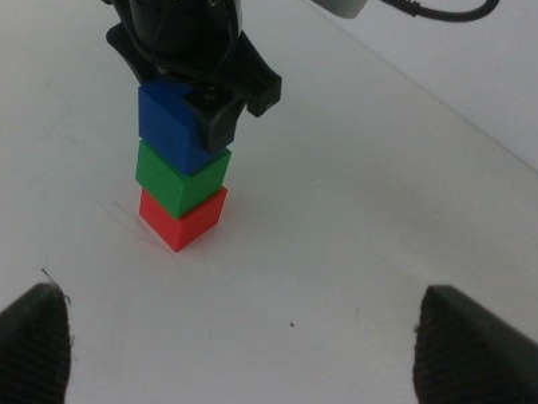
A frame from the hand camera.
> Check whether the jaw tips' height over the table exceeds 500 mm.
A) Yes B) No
B) No
